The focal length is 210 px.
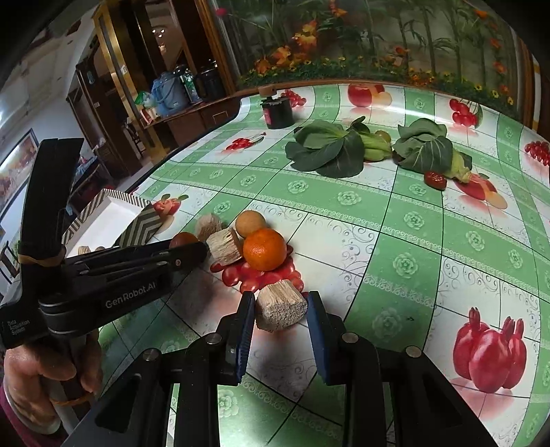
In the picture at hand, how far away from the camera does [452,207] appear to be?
0.16 meters

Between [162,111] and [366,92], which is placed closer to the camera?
[366,92]

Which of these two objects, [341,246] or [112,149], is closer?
[341,246]

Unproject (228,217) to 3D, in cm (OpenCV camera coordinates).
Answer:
(-5.1, -2.9, 21.9)

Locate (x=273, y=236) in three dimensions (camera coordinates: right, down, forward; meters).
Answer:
(-0.002, -0.006, 0.152)

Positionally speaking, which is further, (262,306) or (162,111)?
(162,111)

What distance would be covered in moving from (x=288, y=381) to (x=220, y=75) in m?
1.52

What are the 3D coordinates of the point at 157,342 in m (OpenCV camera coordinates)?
(-0.098, 0.080, 0.141)

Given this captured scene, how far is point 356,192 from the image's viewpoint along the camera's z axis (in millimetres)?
199

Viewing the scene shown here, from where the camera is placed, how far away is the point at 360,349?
69mm

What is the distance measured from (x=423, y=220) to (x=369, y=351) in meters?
0.15

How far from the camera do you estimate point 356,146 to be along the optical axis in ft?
0.71

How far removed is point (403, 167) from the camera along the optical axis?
0.21 metres

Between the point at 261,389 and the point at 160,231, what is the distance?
8.45 inches

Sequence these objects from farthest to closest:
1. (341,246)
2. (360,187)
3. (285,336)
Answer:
(360,187), (341,246), (285,336)

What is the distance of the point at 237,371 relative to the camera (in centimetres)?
6.7

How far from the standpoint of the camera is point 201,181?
29.0 centimetres

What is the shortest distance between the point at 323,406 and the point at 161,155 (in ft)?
7.78

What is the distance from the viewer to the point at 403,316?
4.53 inches

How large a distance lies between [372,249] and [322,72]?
115.1cm

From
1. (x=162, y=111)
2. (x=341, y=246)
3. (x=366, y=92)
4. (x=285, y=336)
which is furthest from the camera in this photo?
(x=162, y=111)

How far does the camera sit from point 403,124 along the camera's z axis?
0.28 metres

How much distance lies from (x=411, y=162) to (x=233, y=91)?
134.9cm
